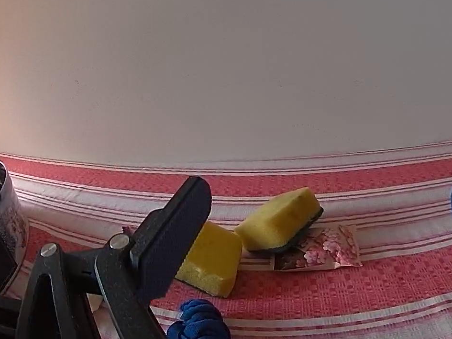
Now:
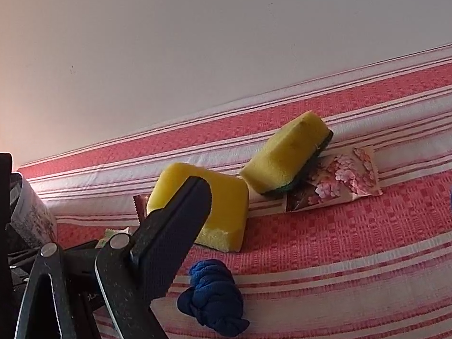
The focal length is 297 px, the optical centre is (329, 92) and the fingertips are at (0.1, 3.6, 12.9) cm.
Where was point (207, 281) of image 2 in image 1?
[200, 318]
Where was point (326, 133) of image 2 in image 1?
[318, 208]
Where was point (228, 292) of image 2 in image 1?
[219, 328]
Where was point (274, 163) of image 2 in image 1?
[271, 226]
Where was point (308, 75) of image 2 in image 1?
[297, 153]
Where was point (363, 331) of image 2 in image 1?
out of view
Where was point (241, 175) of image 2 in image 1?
[236, 231]
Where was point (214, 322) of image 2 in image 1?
out of view
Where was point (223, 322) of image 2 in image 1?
out of view
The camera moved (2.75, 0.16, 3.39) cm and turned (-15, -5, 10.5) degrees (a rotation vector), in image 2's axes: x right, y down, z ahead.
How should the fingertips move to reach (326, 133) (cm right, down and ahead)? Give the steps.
In image 1: (318, 208)
Lens distortion: small
Corrected for the turn = (318, 208) rotated by (15, 5, -10.5) degrees = (357, 123)
Shift in x = 357 − 326 = 31 px
Pixels from centre = 357 − 329 = 28 px
Depth = (focal length × move right − pixels from centre × move ahead) / shift = (297 × 2.75 − 28 × 3.39) / 31 = (816.75 − 94.92) / 31 = 721.83 / 31 = 23.3 cm
Right of the camera = (x − centre x) × depth / focal length = (326 − 329) × 23.3 / 297 = -0.2 cm
Down from the camera = (y − centre y) × depth / focal length = (133 − 92) × 23.3 / 297 = 3.2 cm
Offset = (right, down, depth) − fingertips = (-0.2, 3.2, 23.3) − (0.1, 3.6, 12.9) = (-0.3, -0.4, 10.4) cm
Between the fingers? no
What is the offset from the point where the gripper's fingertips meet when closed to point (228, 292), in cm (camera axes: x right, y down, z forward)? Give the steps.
In image 1: (219, 328)
Lens distortion: too large to triangulate
Depth by eye ≈ 13.3 cm
Right of the camera ≈ -5.7 cm
Down from the camera ≈ 11.3 cm
Offset = (right, down, depth) − fingertips = (-5.7, 11.3, 13.3) − (0.1, 3.6, 12.9) = (-5.8, 7.7, 0.4) cm
Between the fingers? no
